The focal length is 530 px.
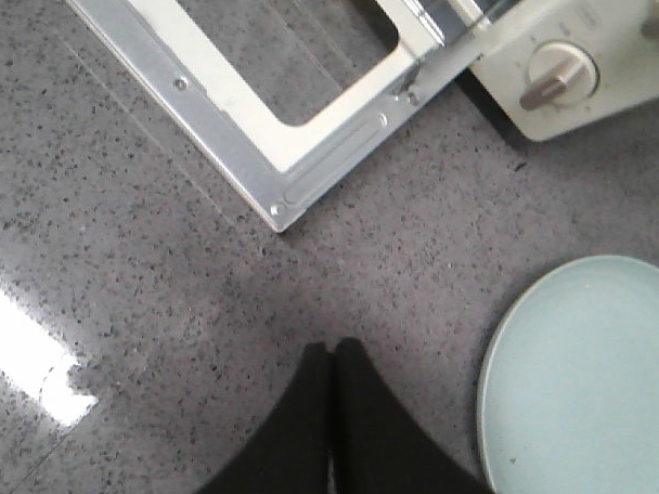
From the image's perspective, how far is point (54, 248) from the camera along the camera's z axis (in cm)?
25.7

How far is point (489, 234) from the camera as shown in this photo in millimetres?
344

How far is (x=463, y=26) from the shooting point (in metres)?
0.300

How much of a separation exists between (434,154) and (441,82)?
51 millimetres

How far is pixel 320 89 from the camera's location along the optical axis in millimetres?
318

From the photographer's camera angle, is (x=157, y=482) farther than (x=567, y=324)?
No

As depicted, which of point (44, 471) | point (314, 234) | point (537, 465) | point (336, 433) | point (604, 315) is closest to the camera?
point (336, 433)

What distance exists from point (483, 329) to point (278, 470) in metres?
0.285

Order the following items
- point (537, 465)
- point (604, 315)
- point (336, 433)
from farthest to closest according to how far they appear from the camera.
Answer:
point (604, 315)
point (537, 465)
point (336, 433)

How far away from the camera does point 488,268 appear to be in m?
0.340

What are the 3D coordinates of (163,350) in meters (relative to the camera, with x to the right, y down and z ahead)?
(-0.083, 0.052, 0.269)

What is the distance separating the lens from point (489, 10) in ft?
0.941

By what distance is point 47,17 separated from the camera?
0.266 meters

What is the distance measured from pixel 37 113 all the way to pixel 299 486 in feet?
0.841

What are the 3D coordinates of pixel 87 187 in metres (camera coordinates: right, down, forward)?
(-0.119, -0.029, 0.265)

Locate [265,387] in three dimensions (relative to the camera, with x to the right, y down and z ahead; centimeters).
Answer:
(-3.4, 7.4, 28.4)

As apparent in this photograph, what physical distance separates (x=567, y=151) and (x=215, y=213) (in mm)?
252

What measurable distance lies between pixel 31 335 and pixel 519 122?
0.953ft

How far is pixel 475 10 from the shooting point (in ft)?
0.953

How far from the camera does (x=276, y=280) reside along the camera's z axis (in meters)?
0.294

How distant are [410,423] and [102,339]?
21.7 cm

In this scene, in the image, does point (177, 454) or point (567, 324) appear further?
point (567, 324)

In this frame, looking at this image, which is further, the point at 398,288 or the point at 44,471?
the point at 398,288
